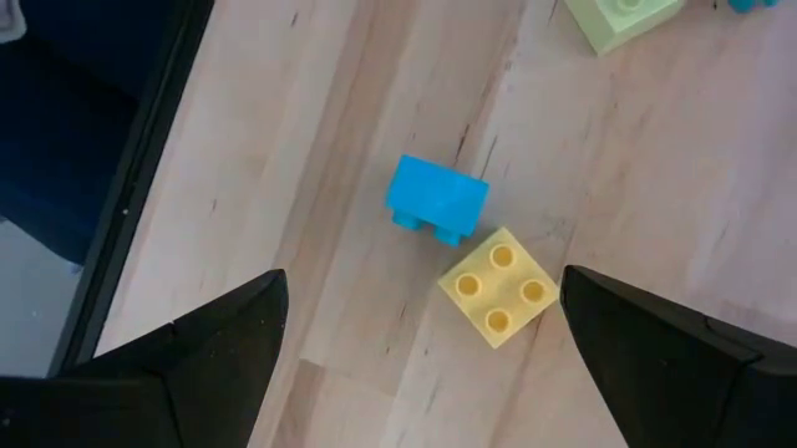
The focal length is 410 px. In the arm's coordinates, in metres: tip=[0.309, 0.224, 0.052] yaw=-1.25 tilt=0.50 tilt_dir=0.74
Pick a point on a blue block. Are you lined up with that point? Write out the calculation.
Blue block: at (436, 197)
Where the gripper would land: (449, 283)
Gap right in the image: about -0.003 m
Gap up in the image: about 0.029 m
Image right, in the arm's axes = (cos(yaw), sin(yaw)) = (cos(-1.25), sin(-1.25)) = (0.315, -0.949)
Image up, in the arm's axes = (-sin(yaw), cos(yaw)) = (0.949, 0.315)
Move = gap right * image right + gap up * image up = -0.003 * (0.315, -0.949) + 0.029 * (0.949, 0.315) = (0.027, 0.012) m
Target = tip + move = (0.309, 0.224) + (0.027, 0.012) = (0.336, 0.236) m
Distance to move = sqrt(0.027^2 + 0.012^2) = 0.030 m
Lined up (within 0.02 m)? 0.030 >= 0.02, so no
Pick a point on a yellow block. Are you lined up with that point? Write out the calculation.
Yellow block: at (499, 286)
Where the gripper would land: (449, 283)
Gap right in the image: about 0.018 m
Gap up in the image: about -0.002 m
Image right, in the arm's axes = (cos(yaw), sin(yaw)) = (cos(-1.25), sin(-1.25)) = (0.315, -0.949)
Image up, in the arm's axes = (-sin(yaw), cos(yaw)) = (0.949, 0.315)
Move = gap right * image right + gap up * image up = 0.018 * (0.315, -0.949) + (-0.002) * (0.949, 0.315) = (0.004, -0.018) m
Target = tip + move = (0.309, 0.224) + (0.004, -0.018) = (0.313, 0.206) m
Distance to move = sqrt(0.004^2 + (-0.018)^2) = 0.018 m
Lined up (within 0.02 m)? 0.018 < 0.02, so yes
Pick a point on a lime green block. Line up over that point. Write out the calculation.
Lime green block: at (613, 20)
Where the gripper would land: (449, 283)
Gap right in the image: about 0.061 m
Gap up in the image: about 0.094 m
Image right, in the arm's axes = (cos(yaw), sin(yaw)) = (cos(-1.25), sin(-1.25)) = (0.315, -0.949)
Image up, in the arm's axes = (-sin(yaw), cos(yaw)) = (0.949, 0.315)
Move = gap right * image right + gap up * image up = 0.061 * (0.315, -0.949) + 0.094 * (0.949, 0.315) = (0.108, -0.028) m
Target = tip + move = (0.309, 0.224) + (0.108, -0.028) = (0.417, 0.196) m
Distance to move = sqrt(0.108^2 + (-0.028)^2) = 0.112 m
Lined up to begin with (within 0.02 m)? 0.112 >= 0.02, so no
